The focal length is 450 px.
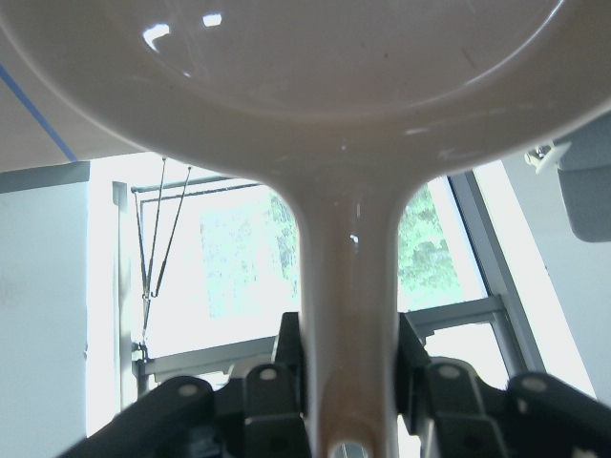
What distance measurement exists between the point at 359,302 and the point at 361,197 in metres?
0.03

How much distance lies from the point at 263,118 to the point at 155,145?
0.04 m

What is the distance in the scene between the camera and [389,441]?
12.2 cm

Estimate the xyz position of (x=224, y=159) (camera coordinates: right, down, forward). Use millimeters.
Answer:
(-28, -22, 143)

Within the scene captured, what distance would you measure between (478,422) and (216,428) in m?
0.06

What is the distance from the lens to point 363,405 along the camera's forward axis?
0.397ft

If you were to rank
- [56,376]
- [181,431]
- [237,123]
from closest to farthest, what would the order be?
[181,431], [237,123], [56,376]

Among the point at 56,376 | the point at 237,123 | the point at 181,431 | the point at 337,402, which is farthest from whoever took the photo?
the point at 56,376

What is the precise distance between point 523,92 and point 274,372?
0.394 ft

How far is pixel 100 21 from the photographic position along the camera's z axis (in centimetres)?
15.4

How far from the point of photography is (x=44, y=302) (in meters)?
1.21

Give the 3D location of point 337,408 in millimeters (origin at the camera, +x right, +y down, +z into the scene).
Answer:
(7, 50, 122)

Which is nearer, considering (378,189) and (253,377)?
(253,377)

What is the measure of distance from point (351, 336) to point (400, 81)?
0.10 metres

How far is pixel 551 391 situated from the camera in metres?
0.10

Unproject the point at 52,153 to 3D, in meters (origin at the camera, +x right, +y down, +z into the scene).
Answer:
(-0.325, -0.093, 0.556)

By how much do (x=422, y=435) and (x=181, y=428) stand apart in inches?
2.15

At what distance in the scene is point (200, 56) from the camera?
6.63 inches

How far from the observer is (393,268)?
130 mm

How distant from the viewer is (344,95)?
6.63 inches

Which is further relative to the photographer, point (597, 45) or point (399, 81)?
point (399, 81)

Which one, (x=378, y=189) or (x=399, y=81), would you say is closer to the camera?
(x=378, y=189)

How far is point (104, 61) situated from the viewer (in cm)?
15.1
